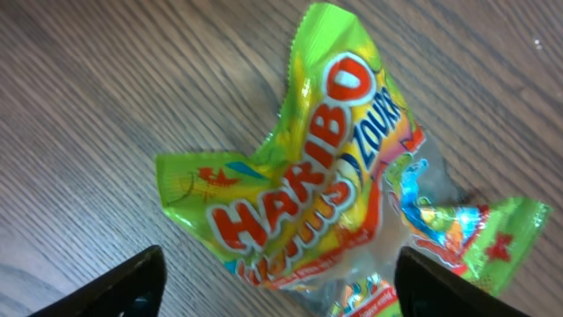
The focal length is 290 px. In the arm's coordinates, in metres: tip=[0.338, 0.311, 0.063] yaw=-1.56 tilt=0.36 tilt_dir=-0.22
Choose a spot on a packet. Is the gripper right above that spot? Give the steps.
Packet: at (305, 211)
Where the gripper would land: (273, 238)
Gap right in the image ≈ 0.012 m
Gap up in the image ≈ 0.012 m
Image right, in the arm's axes = (cos(yaw), sin(yaw)) = (cos(-1.56), sin(-1.56)) = (0.011, -1.000)
Image up, in the arm's axes = (-sin(yaw), cos(yaw)) = (1.000, 0.011)
Move = gap right × image right + gap up × image up = 0.012 × (0.011, -1.000) + 0.012 × (1.000, 0.011) = (0.012, -0.012) m
Target = tip + move = (0.338, 0.311) + (0.012, -0.012) = (0.350, 0.299) m
Length of the move = √(0.012² + (-0.012)²) = 0.017 m
Lined up (within 0.02 m)? 0.017 < 0.02, so yes
